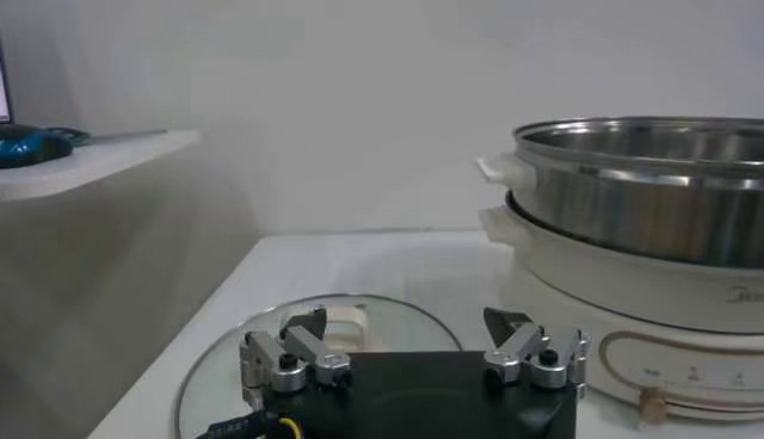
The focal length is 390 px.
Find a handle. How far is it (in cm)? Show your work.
Pixel: (507, 171)
Edge pixels: (480, 171), (535, 171)
Span in pixels = 535 − 480 = 55 px
Real span ≈ 5.0 cm
Distance from the camera = focal length × real span / span in pixels = 390 × 5.0 / 55 = 35.5 cm
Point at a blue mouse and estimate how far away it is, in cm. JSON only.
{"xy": [32, 146], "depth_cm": 39.1}
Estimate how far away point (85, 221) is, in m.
0.756
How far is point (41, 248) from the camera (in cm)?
77.7
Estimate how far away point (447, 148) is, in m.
0.699
